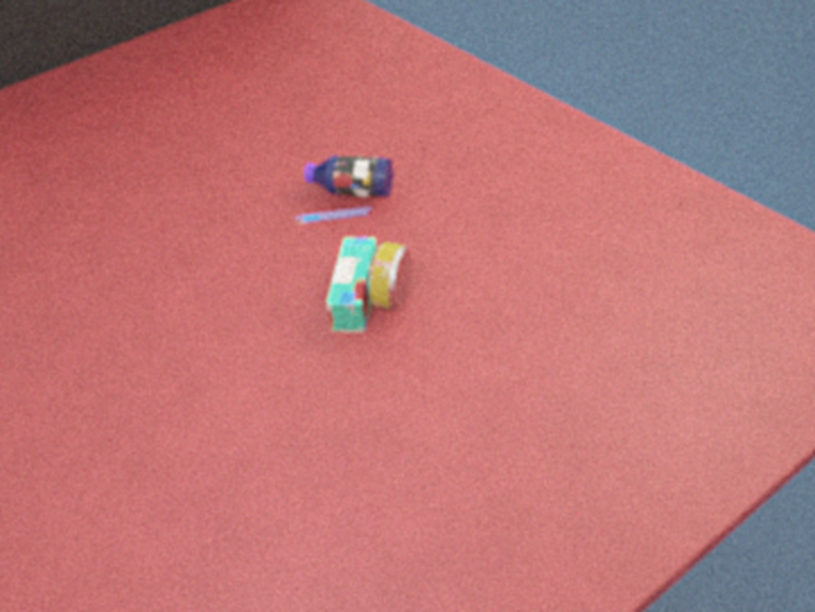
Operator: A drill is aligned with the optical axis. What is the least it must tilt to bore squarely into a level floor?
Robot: 45°
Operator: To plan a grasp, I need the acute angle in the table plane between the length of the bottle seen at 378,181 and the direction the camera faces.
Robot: 74°
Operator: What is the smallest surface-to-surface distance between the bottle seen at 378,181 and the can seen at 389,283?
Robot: 16.0 cm
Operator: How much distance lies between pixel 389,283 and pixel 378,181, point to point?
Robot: 24.8 cm
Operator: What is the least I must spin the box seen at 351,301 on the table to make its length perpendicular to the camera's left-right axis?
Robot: 11°
